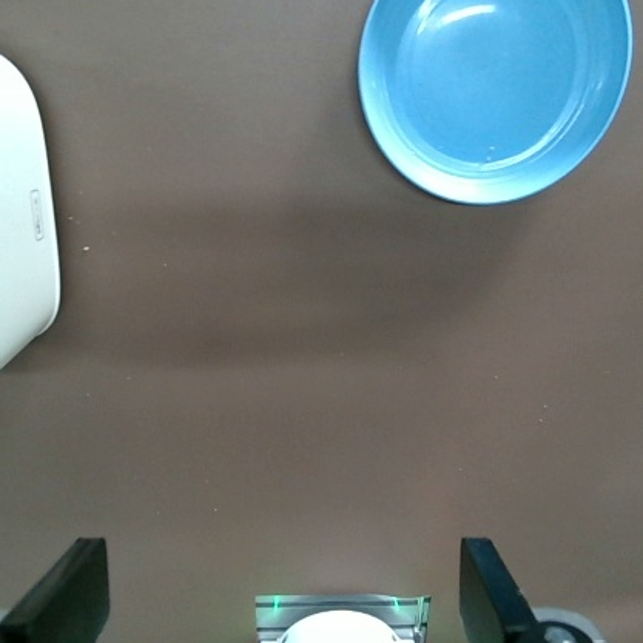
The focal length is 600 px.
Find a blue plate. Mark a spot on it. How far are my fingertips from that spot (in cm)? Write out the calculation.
Where the fingertips would meet: at (287, 550), depth ≈ 16.4 cm
Blue plate: at (495, 48), depth ≈ 44.3 cm
Forward = object depth - fingertip depth = 44.3 - 16.4 = 27.9 cm
Right of the fingertips ≈ 13.8 cm
Down from the fingertips ≈ -26.8 cm
Straight-line distance = √(forward² + right² + down²) = √(27.9² + 13.8² + (-26.8)²) = 41.1 cm
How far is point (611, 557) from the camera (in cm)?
65.0
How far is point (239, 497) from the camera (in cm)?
60.1
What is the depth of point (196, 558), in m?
0.631
